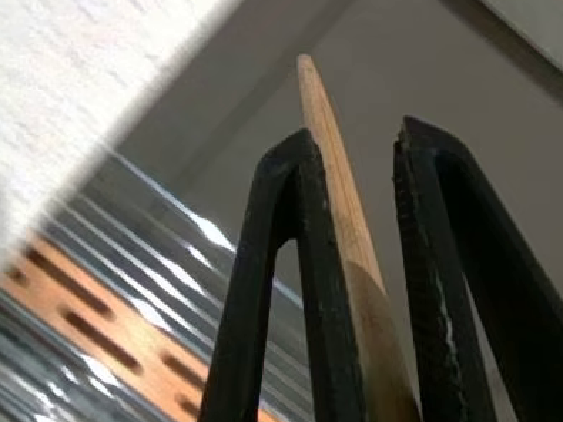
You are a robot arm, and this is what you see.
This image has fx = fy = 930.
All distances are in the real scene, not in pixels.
The estimated distance from the spot at pixel (9, 49) to the spot at pixel (27, 81) is 12 millimetres.
Of the two, the spot at pixel (378, 111) and the spot at pixel (9, 49), the farther is the spot at pixel (378, 111).
The distance between the lens and the spot at pixel (178, 16) is 327 millimetres.
Seen from the camera, the spot at pixel (27, 81) lies at a depth of 292 millimetres.
Measured from the camera, the spot at pixel (3, 66) is 291 millimetres away.
Measured from the camera, the spot at pixel (119, 30) is 314 millimetres away.
